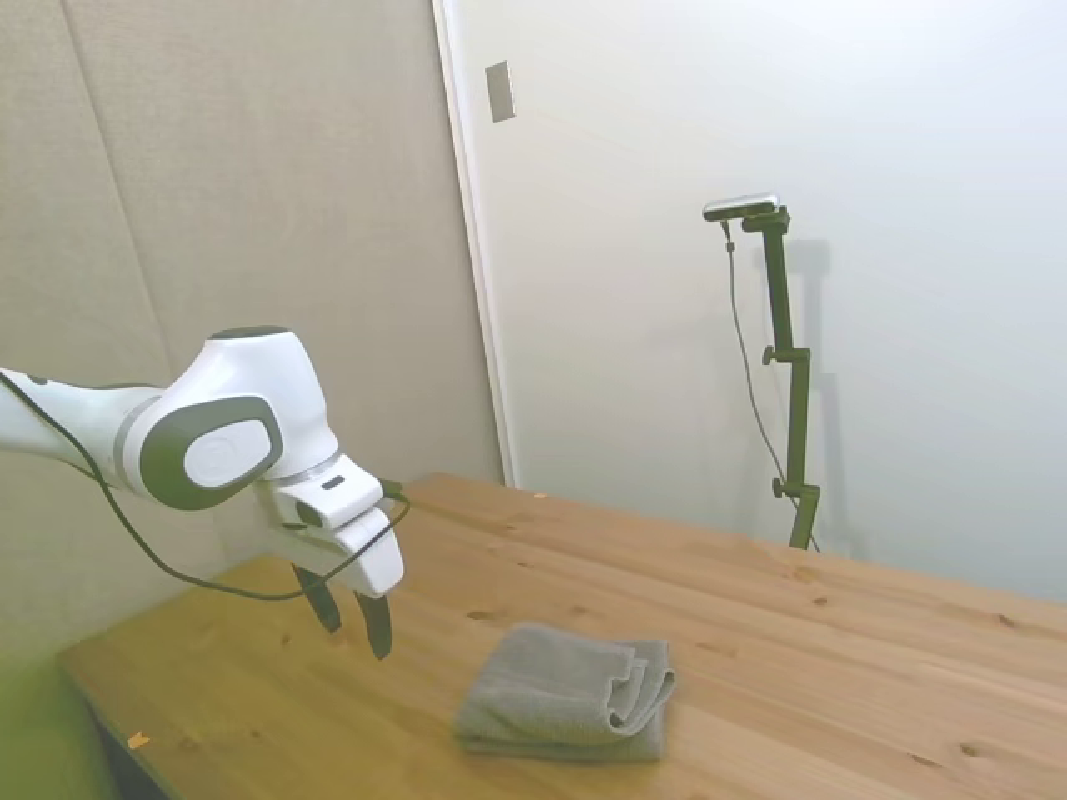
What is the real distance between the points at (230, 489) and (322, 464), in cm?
9.5
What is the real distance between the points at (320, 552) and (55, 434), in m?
0.24
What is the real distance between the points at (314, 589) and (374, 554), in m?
0.16
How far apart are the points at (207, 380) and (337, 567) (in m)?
0.21
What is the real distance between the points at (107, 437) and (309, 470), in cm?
16.2
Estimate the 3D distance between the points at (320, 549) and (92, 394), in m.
0.24
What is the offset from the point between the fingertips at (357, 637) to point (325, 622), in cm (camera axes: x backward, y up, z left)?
-1.4, 1.1, 3.9
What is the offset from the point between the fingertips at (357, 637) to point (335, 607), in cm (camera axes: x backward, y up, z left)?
-2.3, 2.5, 3.0
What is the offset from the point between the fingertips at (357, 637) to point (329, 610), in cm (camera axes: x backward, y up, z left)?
-1.6, 2.3, 3.6
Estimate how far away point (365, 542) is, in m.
0.59
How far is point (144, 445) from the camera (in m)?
0.50
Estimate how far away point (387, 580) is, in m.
0.60
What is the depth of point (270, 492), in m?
0.60
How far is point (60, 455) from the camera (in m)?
0.55
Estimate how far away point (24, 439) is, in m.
0.52
